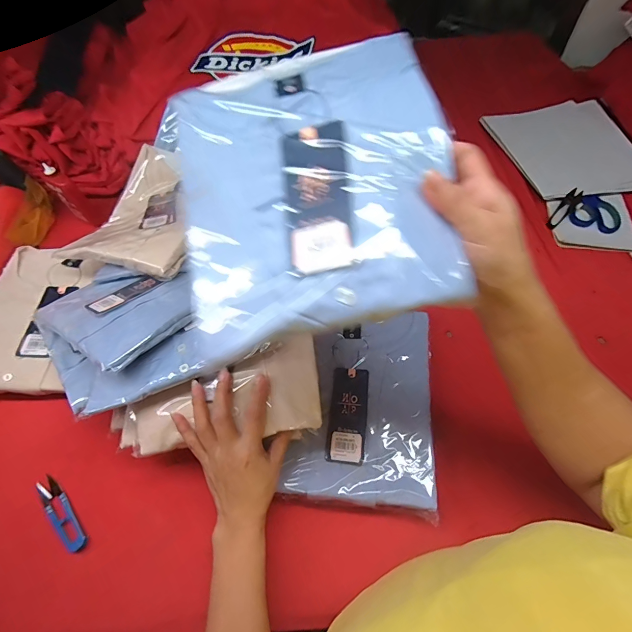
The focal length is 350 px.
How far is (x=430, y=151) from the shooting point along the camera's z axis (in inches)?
9.63

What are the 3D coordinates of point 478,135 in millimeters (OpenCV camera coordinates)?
(336, -373, 714)

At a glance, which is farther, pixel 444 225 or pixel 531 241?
pixel 531 241

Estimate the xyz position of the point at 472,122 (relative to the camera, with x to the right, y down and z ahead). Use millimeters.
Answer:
(333, -413, 737)

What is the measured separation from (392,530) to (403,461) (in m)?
0.073

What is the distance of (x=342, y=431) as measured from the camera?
418 mm

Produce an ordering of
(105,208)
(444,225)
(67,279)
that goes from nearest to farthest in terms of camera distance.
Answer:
(444,225) < (67,279) < (105,208)

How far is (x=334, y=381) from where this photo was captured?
459 millimetres

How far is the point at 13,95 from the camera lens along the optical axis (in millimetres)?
524

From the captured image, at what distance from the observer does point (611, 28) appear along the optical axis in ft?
2.659

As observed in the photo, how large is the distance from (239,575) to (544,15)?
4.815ft

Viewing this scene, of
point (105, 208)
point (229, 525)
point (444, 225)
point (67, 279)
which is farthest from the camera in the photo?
point (105, 208)

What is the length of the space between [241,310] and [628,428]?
32.5 centimetres

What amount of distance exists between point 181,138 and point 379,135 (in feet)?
0.576

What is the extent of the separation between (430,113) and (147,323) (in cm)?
35.0

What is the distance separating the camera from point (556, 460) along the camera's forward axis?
0.320 meters

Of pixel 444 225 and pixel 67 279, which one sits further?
pixel 67 279

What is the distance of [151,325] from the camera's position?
0.394 metres

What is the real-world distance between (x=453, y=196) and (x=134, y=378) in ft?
1.180

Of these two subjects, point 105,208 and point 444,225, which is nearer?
point 444,225

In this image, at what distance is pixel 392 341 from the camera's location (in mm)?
491

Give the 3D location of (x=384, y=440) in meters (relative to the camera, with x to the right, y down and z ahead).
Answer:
(0.082, 0.149, 0.413)

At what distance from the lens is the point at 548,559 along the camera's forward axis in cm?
22.5
